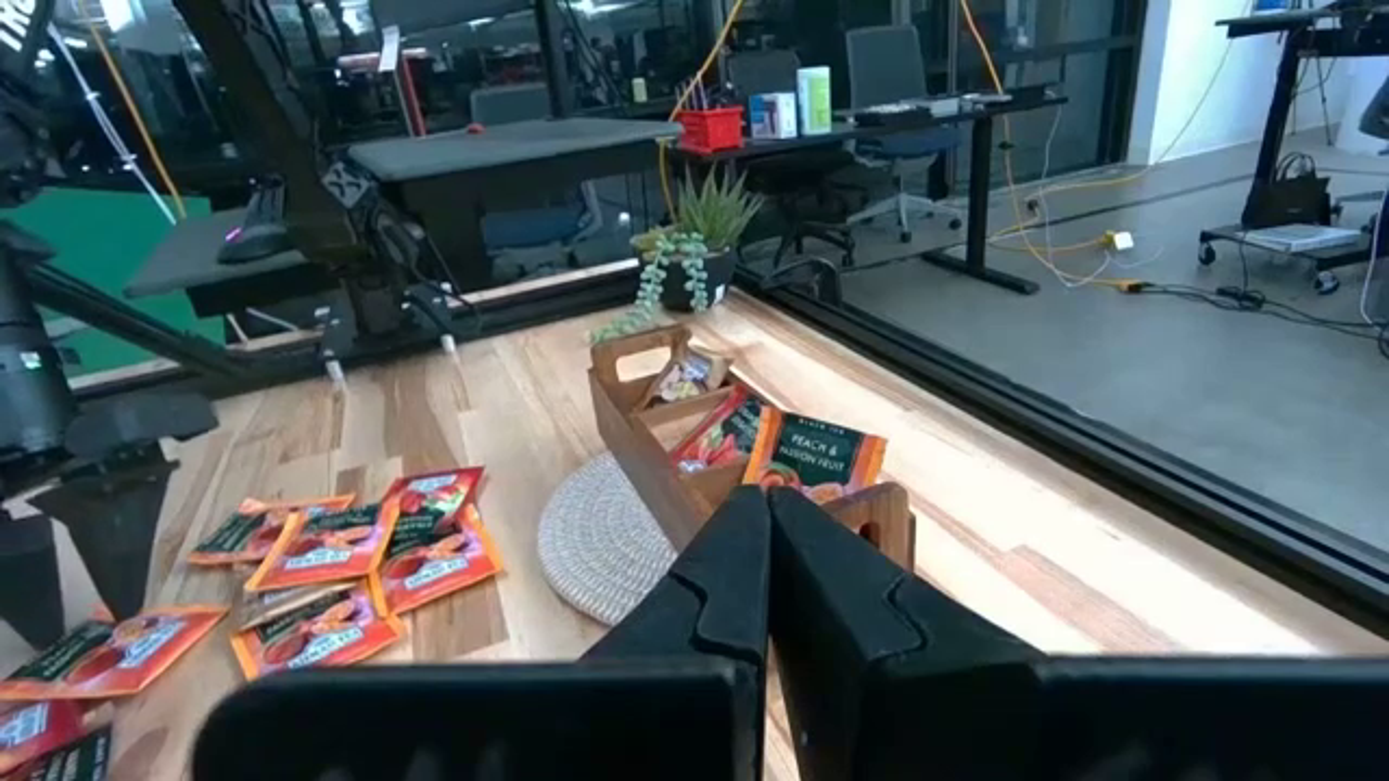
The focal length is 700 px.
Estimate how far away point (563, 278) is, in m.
0.81
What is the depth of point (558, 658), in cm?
31.6
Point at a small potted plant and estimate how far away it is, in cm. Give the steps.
Position in the image: (686, 252)
Opposite edges: (634, 246), (727, 283)
Size in pixels = sqrt((727 - 634)**2 + (283 - 246)**2) = 100 px
True size ~ 10.2 cm
Distance = focal length * true size / size in pixels = 700 * 10.2 / 100 = 71.4 cm
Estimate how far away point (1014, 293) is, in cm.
307.8
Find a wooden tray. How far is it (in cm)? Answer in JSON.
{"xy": [682, 497], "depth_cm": 33.7}
